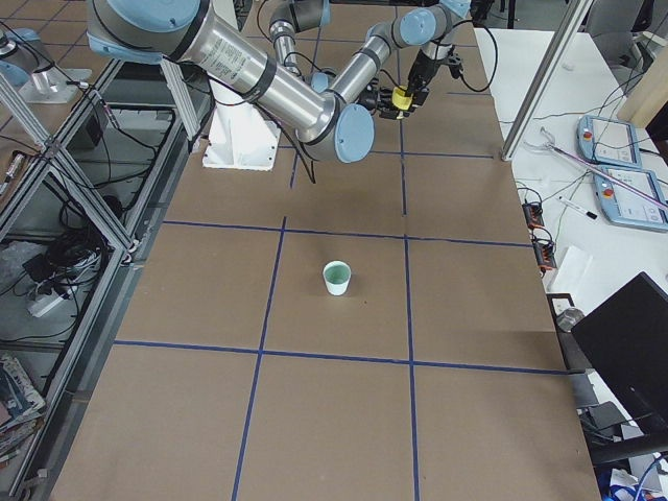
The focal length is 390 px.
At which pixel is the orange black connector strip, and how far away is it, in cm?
(544, 251), 128.1 cm
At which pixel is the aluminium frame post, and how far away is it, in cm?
(565, 38), 105.6 cm
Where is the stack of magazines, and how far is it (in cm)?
(21, 405), 151.8 cm
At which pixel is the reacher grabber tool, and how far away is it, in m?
(598, 170), 1.518 m
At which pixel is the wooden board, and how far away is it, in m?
(648, 96), 1.599 m
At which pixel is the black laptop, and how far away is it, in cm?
(624, 339), 82.8 cm
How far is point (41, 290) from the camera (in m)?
1.926
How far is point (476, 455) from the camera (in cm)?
88.3
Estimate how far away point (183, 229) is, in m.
1.257
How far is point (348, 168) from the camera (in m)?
1.415
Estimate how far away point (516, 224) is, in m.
1.265
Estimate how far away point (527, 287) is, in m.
1.131
